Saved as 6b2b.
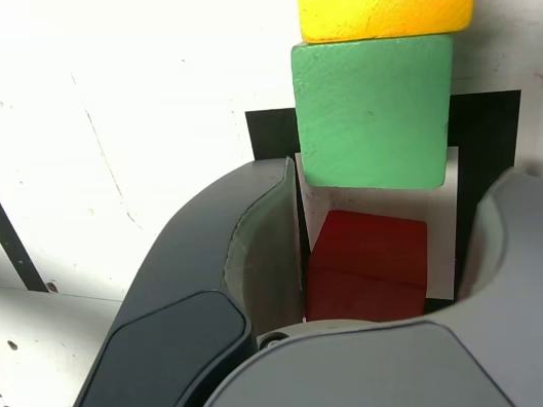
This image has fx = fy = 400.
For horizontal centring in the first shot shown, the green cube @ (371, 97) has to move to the left.
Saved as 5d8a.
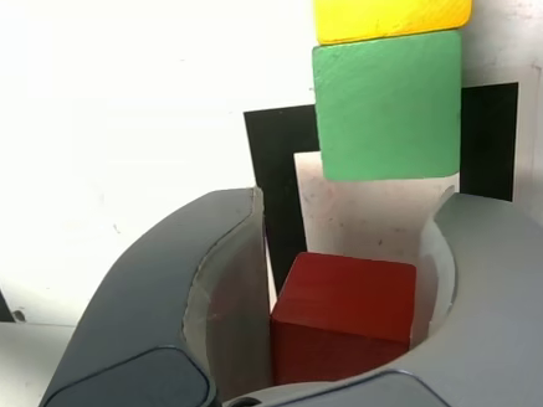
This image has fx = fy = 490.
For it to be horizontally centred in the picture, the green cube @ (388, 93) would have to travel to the left.
